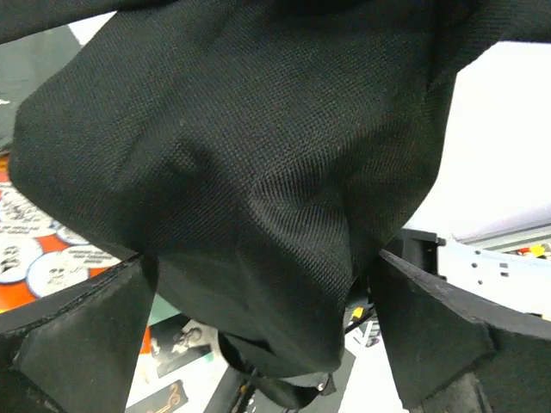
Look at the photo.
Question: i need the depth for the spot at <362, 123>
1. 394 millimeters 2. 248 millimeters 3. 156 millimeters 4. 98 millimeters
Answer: 4. 98 millimeters

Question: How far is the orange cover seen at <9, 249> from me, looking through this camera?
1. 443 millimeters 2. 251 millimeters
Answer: 2. 251 millimeters

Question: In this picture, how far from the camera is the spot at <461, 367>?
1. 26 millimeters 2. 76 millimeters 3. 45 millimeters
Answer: 2. 76 millimeters

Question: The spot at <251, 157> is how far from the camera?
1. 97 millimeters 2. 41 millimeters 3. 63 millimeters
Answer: 1. 97 millimeters

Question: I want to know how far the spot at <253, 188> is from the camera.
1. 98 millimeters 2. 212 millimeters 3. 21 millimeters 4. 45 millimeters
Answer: 1. 98 millimeters

